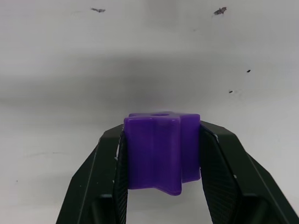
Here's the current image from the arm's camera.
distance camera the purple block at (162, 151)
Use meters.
0.082 m
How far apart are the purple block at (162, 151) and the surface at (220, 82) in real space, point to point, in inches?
2.0 in
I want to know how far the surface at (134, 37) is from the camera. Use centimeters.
10.0 cm
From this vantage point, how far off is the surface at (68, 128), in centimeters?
9.6 cm
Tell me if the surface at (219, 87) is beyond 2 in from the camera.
yes
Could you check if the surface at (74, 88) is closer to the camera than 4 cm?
no
